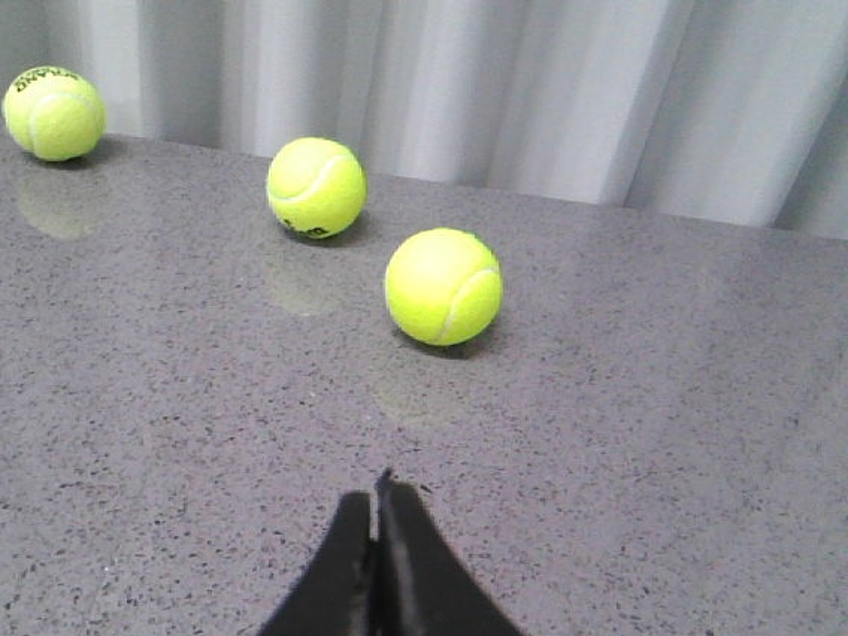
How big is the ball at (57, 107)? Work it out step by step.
True span ≈ 6.4 cm
Opposite edges: (30, 151), (78, 75)
Span in pixels = √((78 − 30)² + (151 − 75)²) = 90 px
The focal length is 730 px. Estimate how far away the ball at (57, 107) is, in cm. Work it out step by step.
Depth = focal length × true span / span in pixels = 730 × 6.4 / 90 = 51.9 cm
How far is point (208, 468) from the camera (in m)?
0.323
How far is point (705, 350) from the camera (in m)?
0.461
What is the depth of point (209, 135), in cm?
64.3
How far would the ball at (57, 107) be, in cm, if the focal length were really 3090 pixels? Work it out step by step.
Depth = focal length × true span / span in pixels = 3090 × 6.4 / 90 = 219.7 cm
